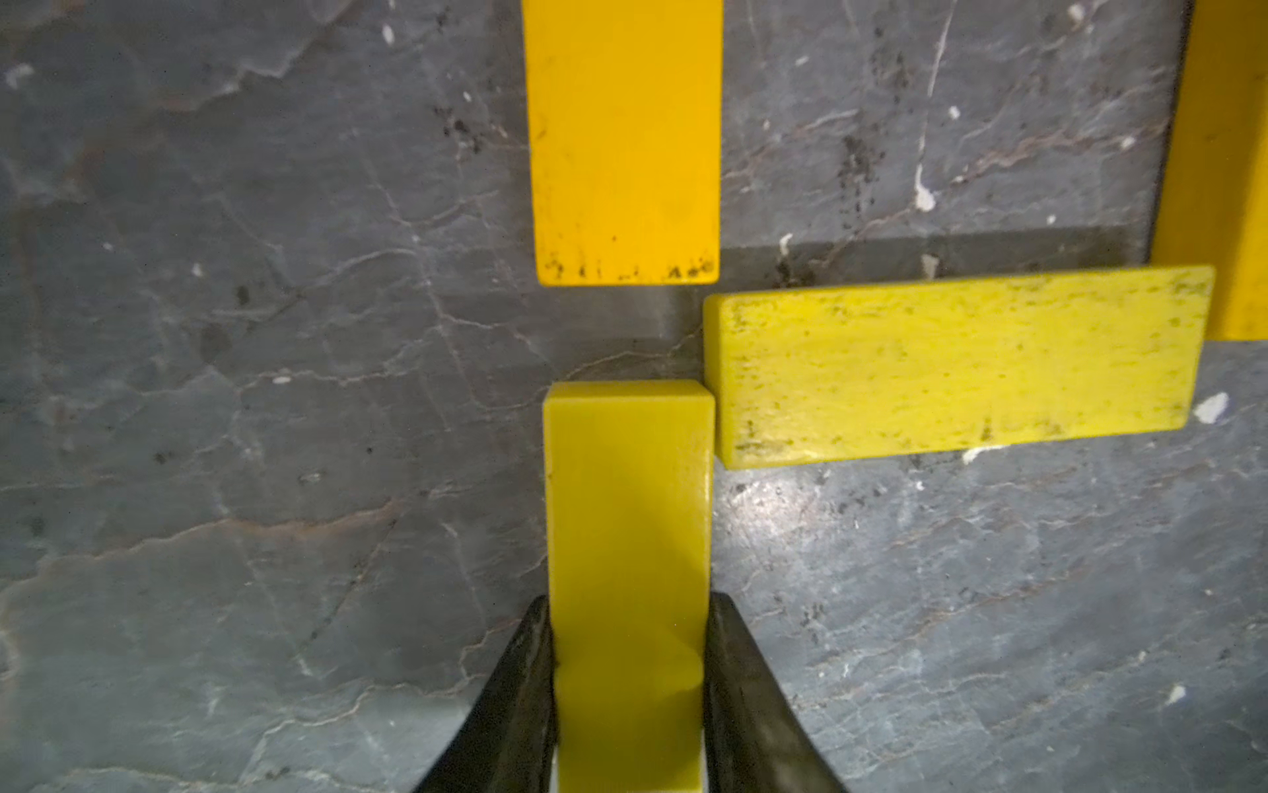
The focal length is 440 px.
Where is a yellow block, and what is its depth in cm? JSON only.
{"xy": [628, 495], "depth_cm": 7.6}
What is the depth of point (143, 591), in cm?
9.0
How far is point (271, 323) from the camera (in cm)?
8.2
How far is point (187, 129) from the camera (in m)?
0.07
